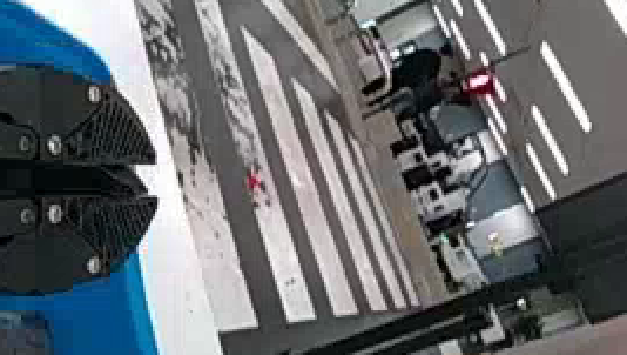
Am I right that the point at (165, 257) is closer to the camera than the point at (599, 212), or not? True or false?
True.
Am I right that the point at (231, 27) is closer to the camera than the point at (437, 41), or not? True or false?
True.
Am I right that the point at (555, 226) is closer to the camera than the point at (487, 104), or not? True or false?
True.
